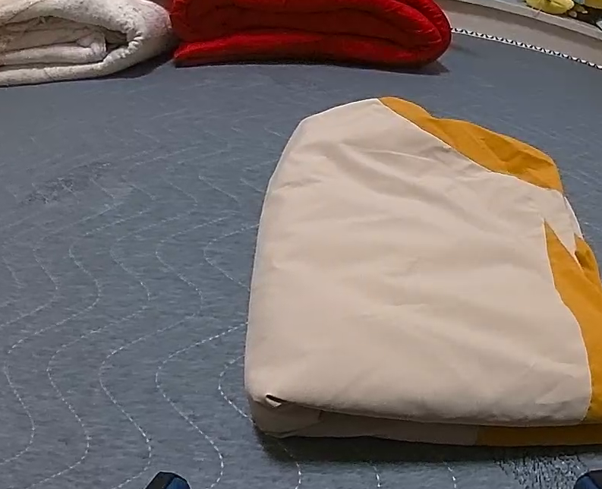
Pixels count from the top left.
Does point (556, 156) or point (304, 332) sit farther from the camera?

point (556, 156)

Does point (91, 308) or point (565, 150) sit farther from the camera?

point (565, 150)

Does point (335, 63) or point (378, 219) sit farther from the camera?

point (335, 63)

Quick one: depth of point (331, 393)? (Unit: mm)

257

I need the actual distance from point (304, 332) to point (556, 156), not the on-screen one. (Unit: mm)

599

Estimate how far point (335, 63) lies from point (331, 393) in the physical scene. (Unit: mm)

854

